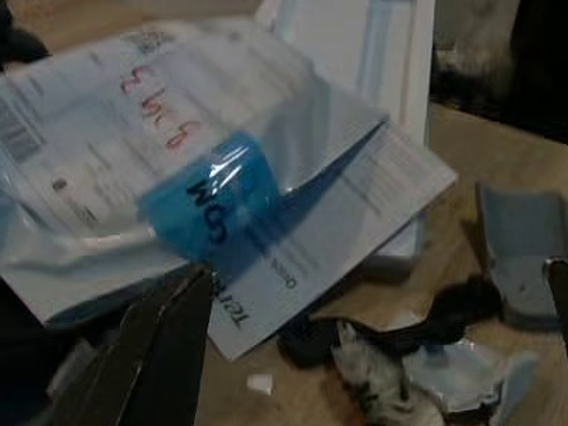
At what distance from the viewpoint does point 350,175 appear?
280 millimetres

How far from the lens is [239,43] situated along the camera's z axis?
11.40 inches

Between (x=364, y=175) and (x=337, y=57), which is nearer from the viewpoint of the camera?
(x=364, y=175)

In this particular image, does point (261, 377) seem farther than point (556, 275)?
Yes

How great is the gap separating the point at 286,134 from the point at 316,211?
1.58 inches

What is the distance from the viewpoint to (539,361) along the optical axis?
0.784 feet

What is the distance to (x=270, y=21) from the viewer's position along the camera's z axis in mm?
334

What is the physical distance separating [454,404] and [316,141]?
13.0 cm

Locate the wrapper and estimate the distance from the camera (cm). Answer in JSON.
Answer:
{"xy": [431, 395], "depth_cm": 20.5}

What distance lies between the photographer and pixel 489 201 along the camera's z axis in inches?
11.48

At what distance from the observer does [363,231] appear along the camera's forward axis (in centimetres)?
26.7

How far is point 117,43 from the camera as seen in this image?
11.17 inches

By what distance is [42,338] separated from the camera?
198 millimetres

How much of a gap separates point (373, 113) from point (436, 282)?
0.09 m

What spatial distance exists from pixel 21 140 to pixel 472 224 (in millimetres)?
228

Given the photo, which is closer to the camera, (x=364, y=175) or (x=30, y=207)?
(x=30, y=207)

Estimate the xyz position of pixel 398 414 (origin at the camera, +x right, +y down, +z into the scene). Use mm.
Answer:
(41, 71, 202)

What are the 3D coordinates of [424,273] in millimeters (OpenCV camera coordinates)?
(71, 30, 281)
